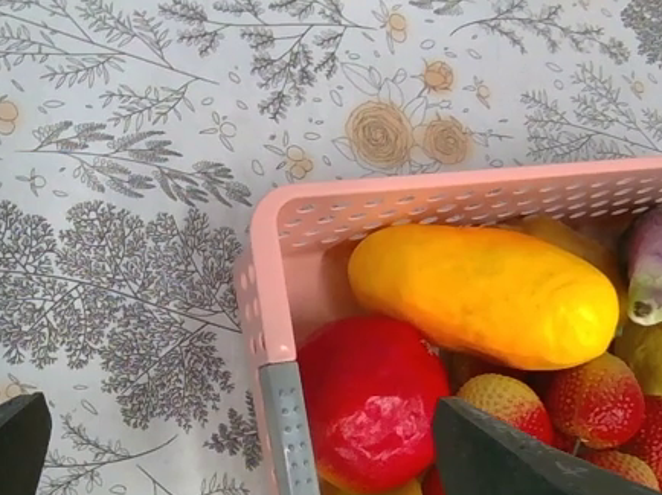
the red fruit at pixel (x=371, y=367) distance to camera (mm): 256
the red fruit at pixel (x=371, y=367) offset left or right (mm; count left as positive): -50
